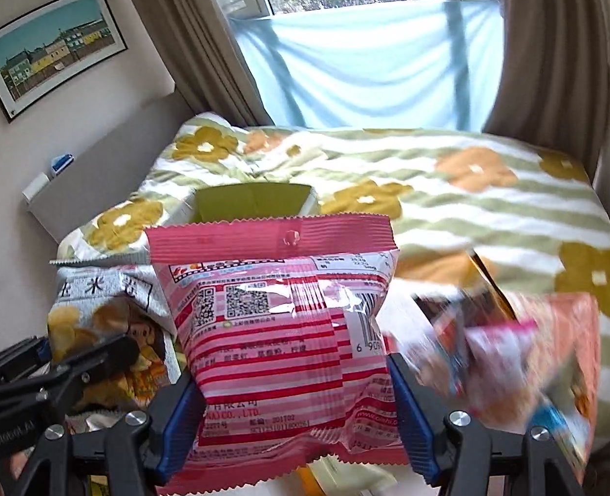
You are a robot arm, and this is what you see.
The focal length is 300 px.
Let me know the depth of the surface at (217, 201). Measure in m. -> 0.529
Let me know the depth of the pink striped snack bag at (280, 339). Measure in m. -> 0.096
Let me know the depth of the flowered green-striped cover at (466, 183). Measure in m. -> 0.819
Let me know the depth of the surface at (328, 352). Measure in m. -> 0.097
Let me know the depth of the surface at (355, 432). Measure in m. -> 0.100
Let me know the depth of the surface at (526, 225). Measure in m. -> 0.648
